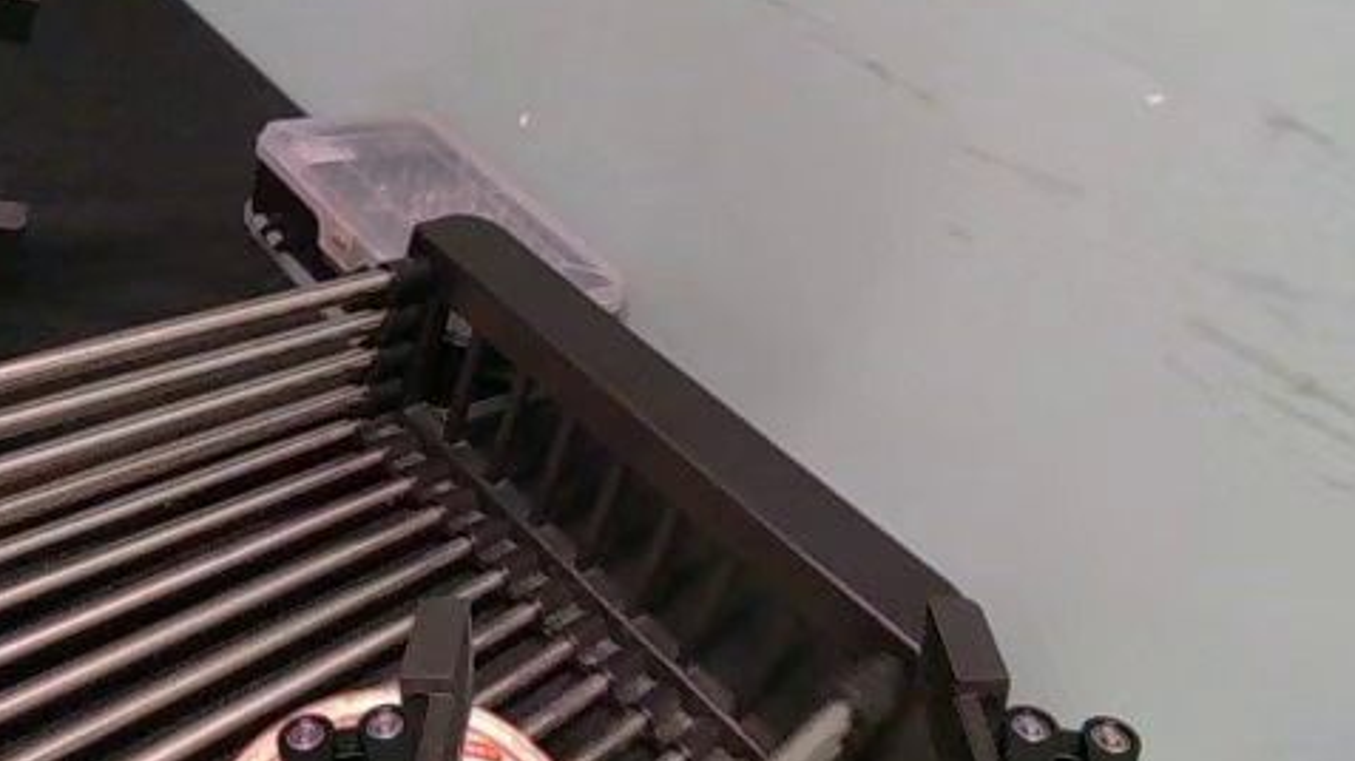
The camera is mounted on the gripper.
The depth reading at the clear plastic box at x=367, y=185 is 46.5 centimeters.
